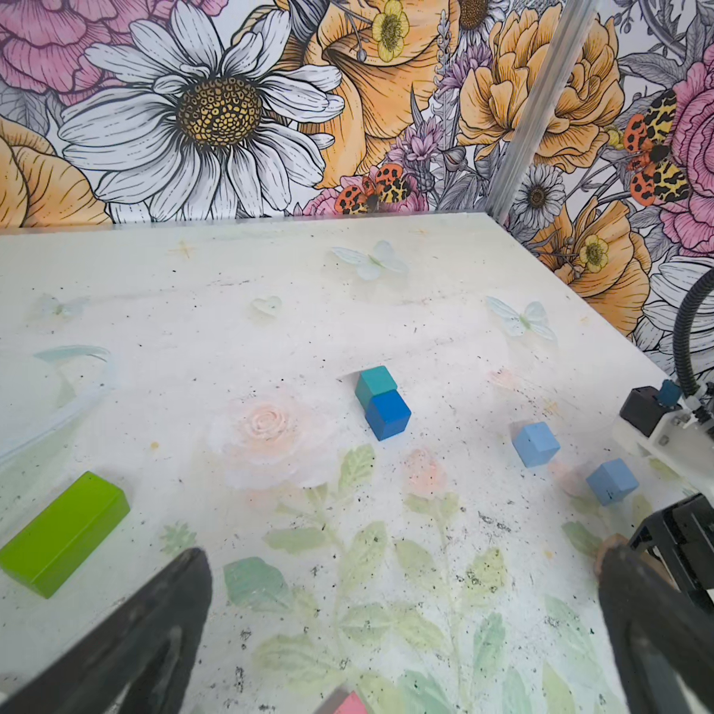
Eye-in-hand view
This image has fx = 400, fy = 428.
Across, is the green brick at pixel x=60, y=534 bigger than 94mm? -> Nope
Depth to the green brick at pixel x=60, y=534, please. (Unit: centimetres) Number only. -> 24.7
